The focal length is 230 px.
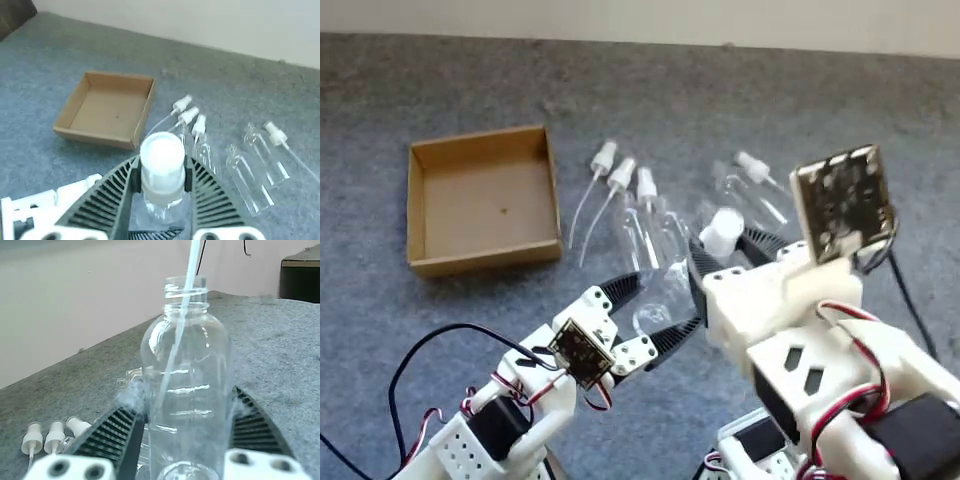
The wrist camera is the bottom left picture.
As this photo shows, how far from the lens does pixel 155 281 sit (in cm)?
59.4

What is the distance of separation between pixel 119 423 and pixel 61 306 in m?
0.417

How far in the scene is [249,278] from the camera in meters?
0.891

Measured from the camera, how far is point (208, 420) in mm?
112

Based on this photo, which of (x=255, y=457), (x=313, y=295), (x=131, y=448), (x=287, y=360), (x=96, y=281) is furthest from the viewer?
(x=313, y=295)

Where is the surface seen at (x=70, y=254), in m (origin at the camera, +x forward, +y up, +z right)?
(0.439, 0.203, -0.173)

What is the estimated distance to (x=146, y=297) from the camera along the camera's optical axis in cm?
58.8

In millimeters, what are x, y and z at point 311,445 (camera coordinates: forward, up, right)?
(231, -88, 156)

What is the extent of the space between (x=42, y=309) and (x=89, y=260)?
0.455ft

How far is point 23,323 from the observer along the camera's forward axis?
41.8 cm

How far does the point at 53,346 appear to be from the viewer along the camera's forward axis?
0.464 meters

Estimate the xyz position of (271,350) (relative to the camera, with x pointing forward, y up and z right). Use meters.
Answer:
(0.391, 0.015, 0.192)

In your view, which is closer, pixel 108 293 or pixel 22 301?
pixel 22 301

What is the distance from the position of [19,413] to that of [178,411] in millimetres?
333

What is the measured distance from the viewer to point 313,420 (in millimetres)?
255

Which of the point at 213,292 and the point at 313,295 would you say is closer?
the point at 213,292

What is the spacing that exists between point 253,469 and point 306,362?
13.42 inches

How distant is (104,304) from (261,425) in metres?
0.479

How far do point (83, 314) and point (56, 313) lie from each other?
56 mm

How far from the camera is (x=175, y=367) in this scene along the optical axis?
0.362ft

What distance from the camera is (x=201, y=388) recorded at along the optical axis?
4.35 inches

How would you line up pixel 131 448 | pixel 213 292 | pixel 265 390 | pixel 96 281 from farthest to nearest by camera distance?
1. pixel 213 292
2. pixel 96 281
3. pixel 265 390
4. pixel 131 448

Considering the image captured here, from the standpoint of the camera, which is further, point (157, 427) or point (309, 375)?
point (309, 375)
